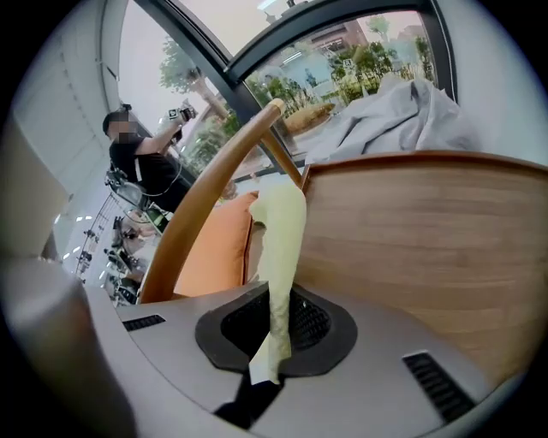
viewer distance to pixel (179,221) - 3.6 in
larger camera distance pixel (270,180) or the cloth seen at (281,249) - Pixel (270,180)
